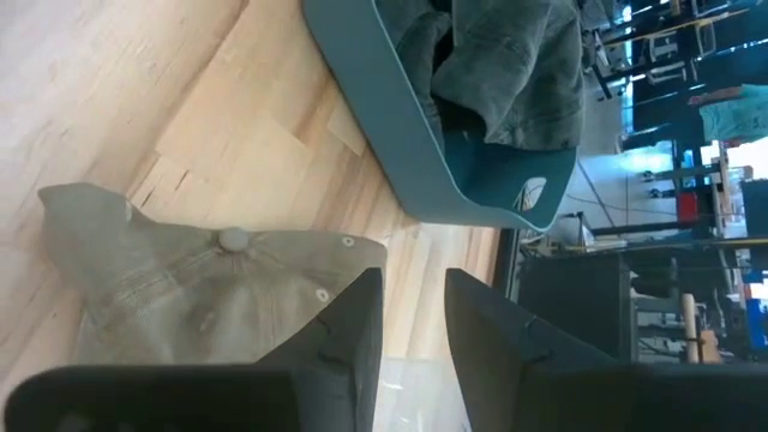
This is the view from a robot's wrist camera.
Q: how far are the fingertips from the khaki hat @ x=205, y=299, in millimetres? Roughly is fine. -> 114 millimetres.
Say how far the tool tip is from the teal bin @ x=408, y=156. (Unit: millimetres) Roughly is fine. -> 214 millimetres.
